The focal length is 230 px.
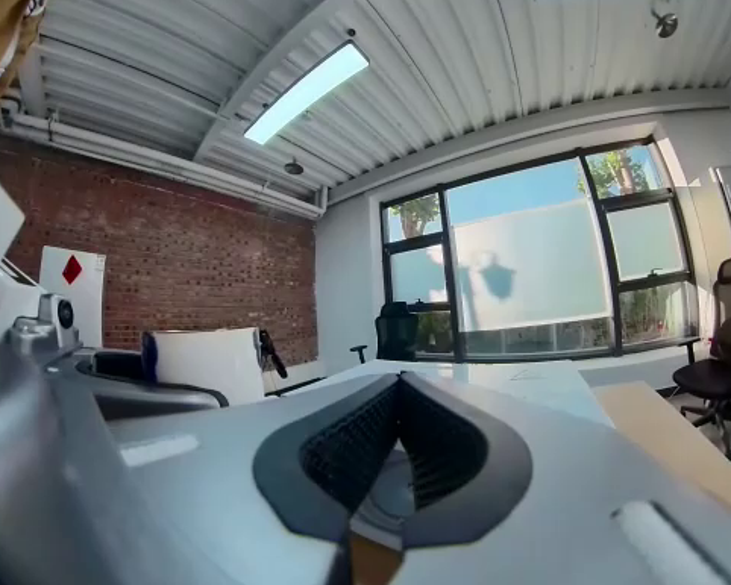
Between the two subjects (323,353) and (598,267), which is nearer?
(598,267)

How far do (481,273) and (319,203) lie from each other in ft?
8.013

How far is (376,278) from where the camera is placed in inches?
116.29

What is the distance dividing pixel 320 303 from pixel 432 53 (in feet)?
10.573

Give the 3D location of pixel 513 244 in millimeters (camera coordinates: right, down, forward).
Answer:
(1551, -484, 2073)

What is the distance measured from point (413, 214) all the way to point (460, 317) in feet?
4.795

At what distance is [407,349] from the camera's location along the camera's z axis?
2.321 m

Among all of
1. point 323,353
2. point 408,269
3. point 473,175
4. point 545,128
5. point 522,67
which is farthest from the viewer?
point 323,353

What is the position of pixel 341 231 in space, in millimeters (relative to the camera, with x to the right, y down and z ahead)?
(-350, -872, 3231)

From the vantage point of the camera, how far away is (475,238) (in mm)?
2337

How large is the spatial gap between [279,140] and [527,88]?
2.477m

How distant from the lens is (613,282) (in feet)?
4.636

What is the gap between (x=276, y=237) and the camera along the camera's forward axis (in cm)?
310.9

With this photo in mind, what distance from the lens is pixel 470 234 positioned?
237.0 centimetres

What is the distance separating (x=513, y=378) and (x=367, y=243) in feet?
8.982

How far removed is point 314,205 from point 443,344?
2685 millimetres

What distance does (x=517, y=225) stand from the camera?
2033mm

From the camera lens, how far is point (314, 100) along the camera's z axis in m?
1.260

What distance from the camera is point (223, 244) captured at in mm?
2559

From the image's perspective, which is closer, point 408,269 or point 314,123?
point 314,123

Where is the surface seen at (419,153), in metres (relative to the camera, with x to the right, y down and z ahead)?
(0.591, -1.611, 2.324)

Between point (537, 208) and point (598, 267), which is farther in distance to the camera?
point (537, 208)

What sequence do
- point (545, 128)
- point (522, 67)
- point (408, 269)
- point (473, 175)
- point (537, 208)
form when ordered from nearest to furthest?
point (522, 67)
point (545, 128)
point (537, 208)
point (473, 175)
point (408, 269)
